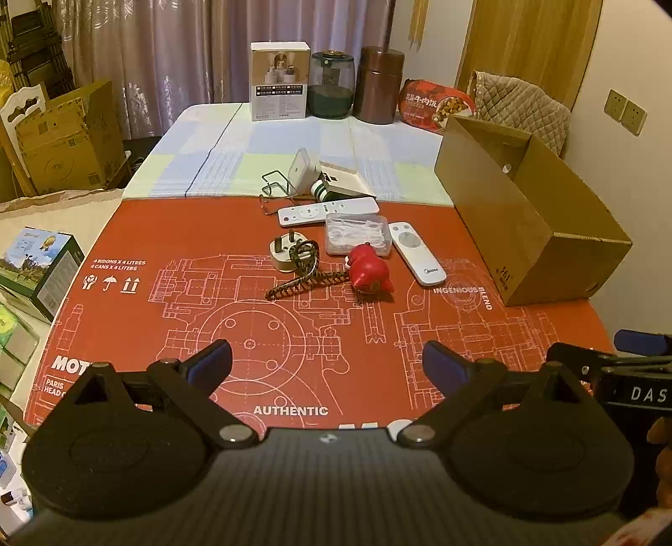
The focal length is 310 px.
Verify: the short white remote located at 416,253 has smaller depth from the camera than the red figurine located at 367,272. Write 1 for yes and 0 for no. 0
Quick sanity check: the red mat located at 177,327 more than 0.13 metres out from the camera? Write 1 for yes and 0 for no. 1
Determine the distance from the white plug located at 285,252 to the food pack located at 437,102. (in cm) approx. 59.7 centimetres
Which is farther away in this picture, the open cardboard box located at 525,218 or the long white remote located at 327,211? the long white remote
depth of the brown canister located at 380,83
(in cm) approx. 65.1 centimetres
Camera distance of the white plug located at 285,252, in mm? approx. 378 millimetres
